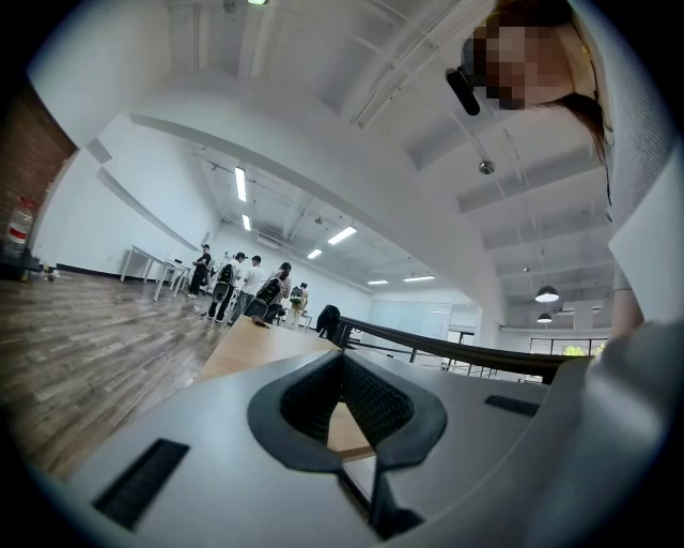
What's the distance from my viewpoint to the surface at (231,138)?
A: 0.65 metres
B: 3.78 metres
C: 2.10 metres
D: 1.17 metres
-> D
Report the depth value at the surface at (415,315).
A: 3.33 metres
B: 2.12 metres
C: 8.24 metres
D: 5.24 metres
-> D
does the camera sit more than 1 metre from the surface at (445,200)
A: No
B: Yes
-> B
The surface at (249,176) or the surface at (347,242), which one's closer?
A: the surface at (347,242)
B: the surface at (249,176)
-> B
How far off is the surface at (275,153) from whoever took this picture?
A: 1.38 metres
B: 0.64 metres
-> A
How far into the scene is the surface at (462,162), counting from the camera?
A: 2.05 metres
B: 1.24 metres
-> A
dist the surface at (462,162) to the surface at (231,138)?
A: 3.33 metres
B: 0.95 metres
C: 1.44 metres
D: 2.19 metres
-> A
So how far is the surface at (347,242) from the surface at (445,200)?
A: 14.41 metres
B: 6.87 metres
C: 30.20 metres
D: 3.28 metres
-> D
